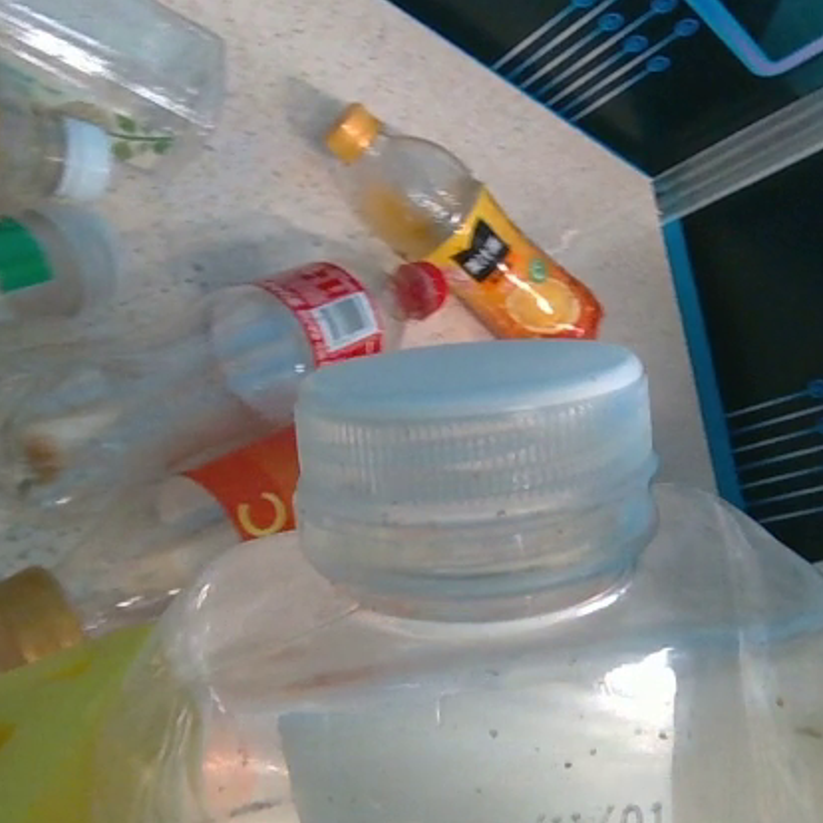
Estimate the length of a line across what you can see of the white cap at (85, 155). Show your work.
Real size: about 2.9 cm
Opposite edges: (82, 200), (88, 123)
Size in the image = sqrt((88 - 82)^2 + (200 - 123)^2) = 77 px
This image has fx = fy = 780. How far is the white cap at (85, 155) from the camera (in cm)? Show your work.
Distance from the camera = focal length * real size / size in the image = 780 * 2.9 / 77 = 29.4 cm
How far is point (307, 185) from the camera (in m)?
0.432
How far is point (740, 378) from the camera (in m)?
0.786
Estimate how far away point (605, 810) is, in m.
0.077
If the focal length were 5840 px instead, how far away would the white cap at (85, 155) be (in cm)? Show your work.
Distance from the camera = focal length * real size / size in the image = 5840 * 2.9 / 77 = 219.9 cm
